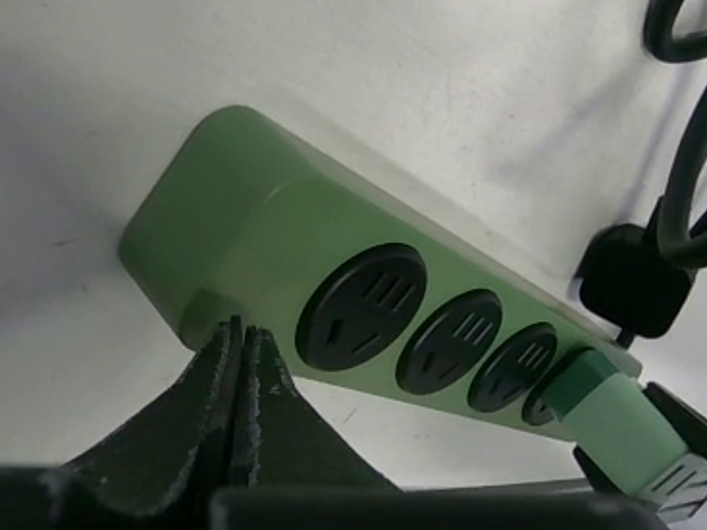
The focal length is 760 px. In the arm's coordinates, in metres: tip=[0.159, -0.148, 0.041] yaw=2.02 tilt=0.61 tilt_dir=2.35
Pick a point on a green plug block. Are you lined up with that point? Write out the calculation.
Green plug block: at (251, 222)
Spot straight below the gripper: (227, 318)
Error right in the picture ≈ 0.007 m
Error up in the picture ≈ 0.021 m
Picture right, in the arm's axes = (cos(yaw), sin(yaw)) = (cos(2.02), sin(2.02)) = (-0.434, 0.901)
Picture up, in the arm's axes = (-sin(yaw), cos(yaw)) = (-0.901, -0.434)
Move = error right * picture right + error up * picture up = 0.007 * (-0.434, 0.901) + 0.021 * (-0.901, -0.434) = (-0.022, -0.003) m
Goal = tip + move = (0.159, -0.148) + (-0.022, -0.003) = (0.137, -0.151) m
Distance to move = sqrt((-0.022)^2 + (-0.003)^2) = 0.022 m
Lined up (within 0.02 m)? 0.022 >= 0.02, so no
